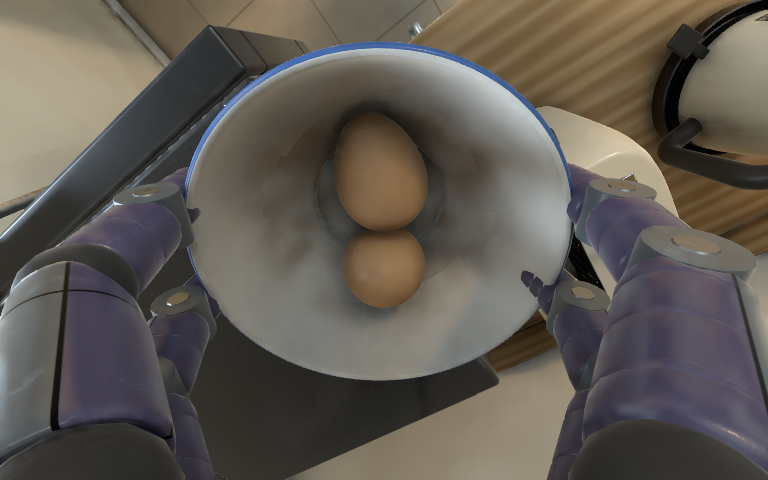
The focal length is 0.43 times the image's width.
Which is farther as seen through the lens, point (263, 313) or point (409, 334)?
point (409, 334)

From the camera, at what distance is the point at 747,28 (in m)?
0.37

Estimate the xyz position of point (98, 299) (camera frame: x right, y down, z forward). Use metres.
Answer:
(-0.054, 0.011, 0.064)

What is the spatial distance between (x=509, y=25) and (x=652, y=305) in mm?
459

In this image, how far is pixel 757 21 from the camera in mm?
369

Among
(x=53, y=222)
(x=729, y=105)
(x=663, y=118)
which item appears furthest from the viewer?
(x=663, y=118)

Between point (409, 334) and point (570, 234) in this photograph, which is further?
point (409, 334)

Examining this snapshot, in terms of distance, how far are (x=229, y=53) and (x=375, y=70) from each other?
118mm

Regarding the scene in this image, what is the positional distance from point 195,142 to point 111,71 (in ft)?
3.47

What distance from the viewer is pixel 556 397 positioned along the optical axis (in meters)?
0.53

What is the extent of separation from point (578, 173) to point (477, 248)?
2.57 inches

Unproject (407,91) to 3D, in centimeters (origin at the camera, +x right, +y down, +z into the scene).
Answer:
(0.9, -6.0, 13.9)

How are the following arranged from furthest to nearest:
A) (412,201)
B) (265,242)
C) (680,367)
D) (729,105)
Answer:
1. (729,105)
2. (265,242)
3. (412,201)
4. (680,367)

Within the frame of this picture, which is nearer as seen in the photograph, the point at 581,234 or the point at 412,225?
the point at 581,234

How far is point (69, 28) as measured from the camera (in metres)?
0.91

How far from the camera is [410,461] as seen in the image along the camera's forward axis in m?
0.59

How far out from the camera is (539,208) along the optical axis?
0.14 m

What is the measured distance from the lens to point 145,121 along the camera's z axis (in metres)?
0.21

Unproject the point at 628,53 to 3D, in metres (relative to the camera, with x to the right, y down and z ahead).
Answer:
(0.307, -0.235, 0.431)

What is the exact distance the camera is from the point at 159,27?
117.6cm

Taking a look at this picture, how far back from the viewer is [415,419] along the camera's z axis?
346 millimetres

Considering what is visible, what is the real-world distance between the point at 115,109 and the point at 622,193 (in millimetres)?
1144

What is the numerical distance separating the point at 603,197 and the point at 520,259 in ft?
0.19
